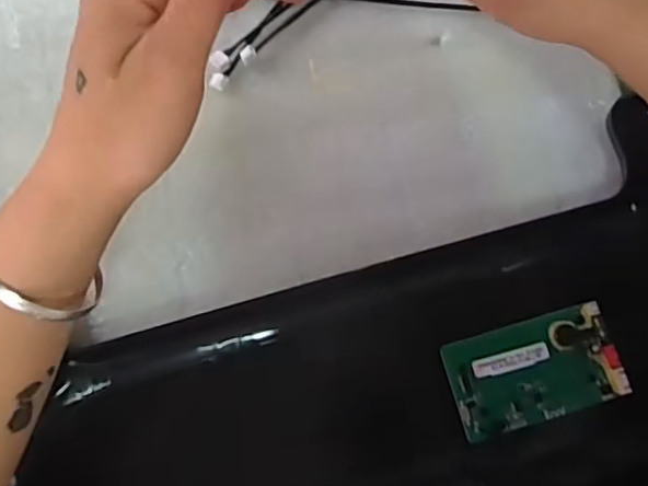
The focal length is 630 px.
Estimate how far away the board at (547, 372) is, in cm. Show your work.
Edges: (453, 397), (615, 346)
Physical size ~ 10.8 cm
Size in the image = sqrt((615 - 453)**2 + (397 - 346)**2) = 170 px
Distance = focal length * physical size / size in the image = 630 * 10.8 / 170 = 40.0 cm
